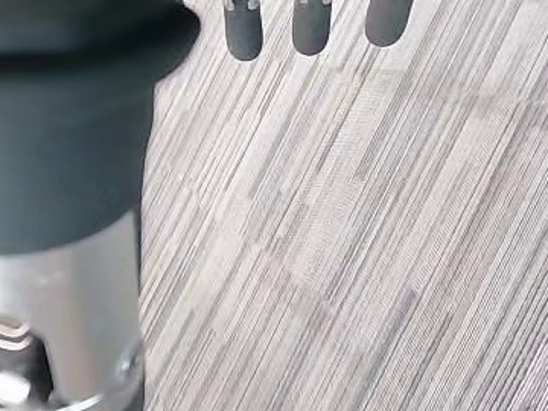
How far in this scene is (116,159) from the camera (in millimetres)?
63

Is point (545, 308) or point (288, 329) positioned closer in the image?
point (545, 308)

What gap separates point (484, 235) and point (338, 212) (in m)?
0.263

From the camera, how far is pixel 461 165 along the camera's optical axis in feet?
2.574

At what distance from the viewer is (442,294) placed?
76.3 centimetres

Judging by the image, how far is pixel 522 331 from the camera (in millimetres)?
678

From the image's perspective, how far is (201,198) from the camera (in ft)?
4.297

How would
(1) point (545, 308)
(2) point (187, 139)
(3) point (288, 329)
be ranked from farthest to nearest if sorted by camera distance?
(2) point (187, 139) > (3) point (288, 329) > (1) point (545, 308)

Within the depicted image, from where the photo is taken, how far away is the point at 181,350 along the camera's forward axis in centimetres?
119.6

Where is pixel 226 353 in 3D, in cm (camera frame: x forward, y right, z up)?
(107.0, -10.8, -32.6)

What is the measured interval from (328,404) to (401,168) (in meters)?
0.420

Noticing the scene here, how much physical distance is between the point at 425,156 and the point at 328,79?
0.312 metres

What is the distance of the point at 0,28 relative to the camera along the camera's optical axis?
48 millimetres

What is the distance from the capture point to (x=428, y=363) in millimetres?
751

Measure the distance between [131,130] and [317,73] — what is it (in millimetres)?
1053

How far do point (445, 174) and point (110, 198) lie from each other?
2.602ft

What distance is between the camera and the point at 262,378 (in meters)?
0.978

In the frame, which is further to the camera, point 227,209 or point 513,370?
point 227,209

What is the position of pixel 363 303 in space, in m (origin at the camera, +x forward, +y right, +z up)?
(0.848, 0.147, -0.165)

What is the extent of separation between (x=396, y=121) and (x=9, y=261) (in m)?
0.878

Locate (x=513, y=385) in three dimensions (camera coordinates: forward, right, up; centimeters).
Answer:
(67.3, 30.1, -22.9)

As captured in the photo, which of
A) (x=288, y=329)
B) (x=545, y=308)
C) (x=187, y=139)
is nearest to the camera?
(x=545, y=308)

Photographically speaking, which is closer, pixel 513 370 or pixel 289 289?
pixel 513 370
